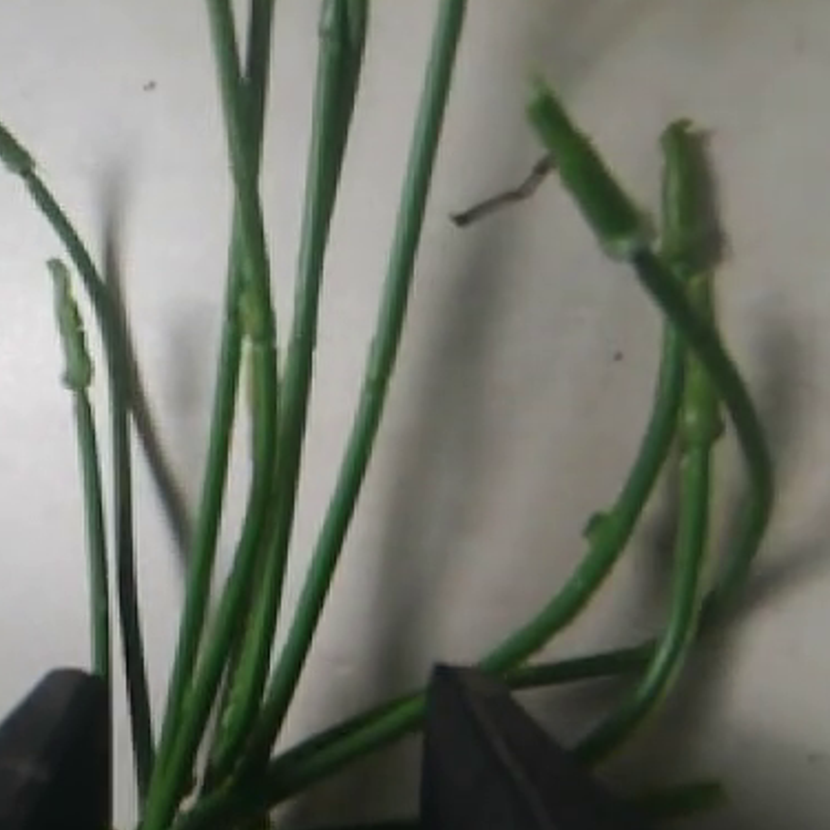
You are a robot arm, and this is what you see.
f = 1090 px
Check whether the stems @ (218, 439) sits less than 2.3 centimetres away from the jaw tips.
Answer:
Nope.
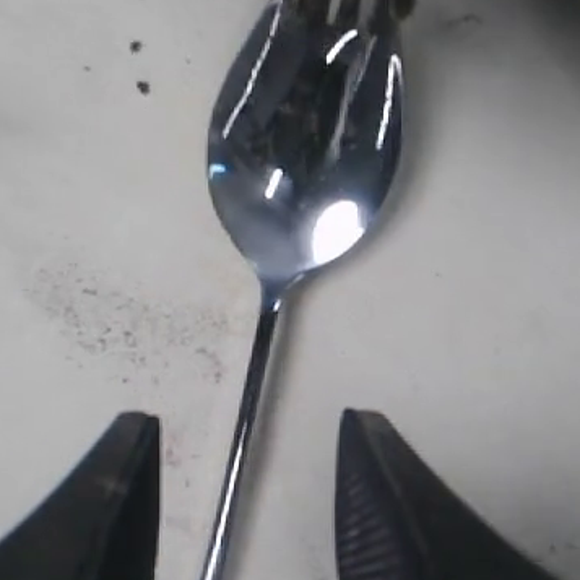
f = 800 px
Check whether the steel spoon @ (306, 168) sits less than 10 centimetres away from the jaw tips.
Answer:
Yep.
